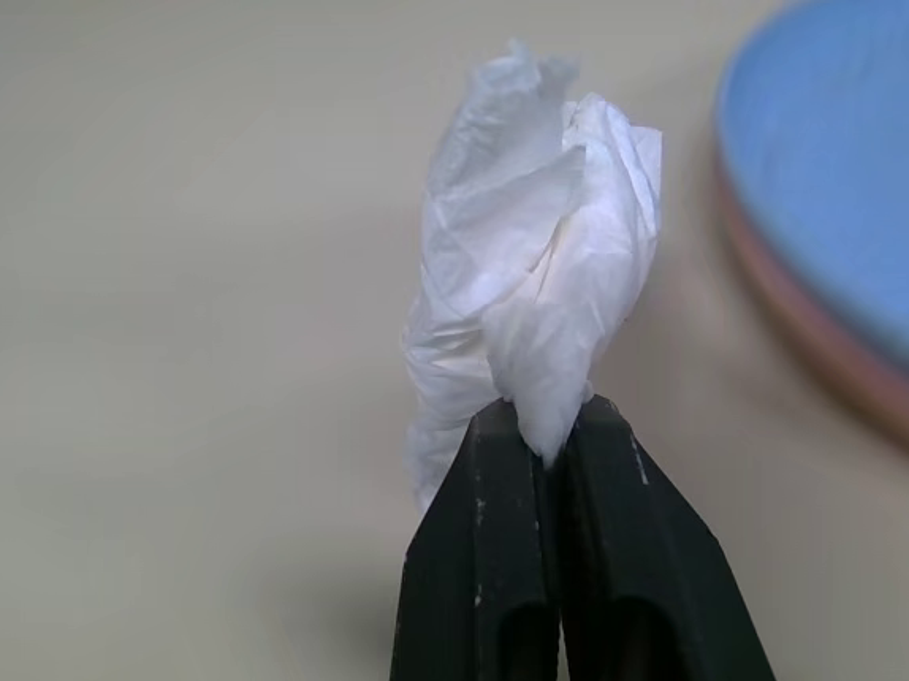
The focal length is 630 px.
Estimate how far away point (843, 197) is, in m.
0.148
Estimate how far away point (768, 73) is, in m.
0.159
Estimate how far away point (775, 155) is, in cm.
15.2
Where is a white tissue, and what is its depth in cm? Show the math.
Position in the image: (543, 190)
Edge pixels: (422, 269), (633, 301)
Apparent size = √((633 - 422)² + (301 - 269)²) = 213 px
Physical size ≈ 3.2 cm
Depth = focal length × physical size / apparent size = 630 × 3.2 / 213 = 9.5 cm
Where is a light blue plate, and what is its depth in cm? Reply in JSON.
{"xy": [852, 102], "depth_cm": 16.8}
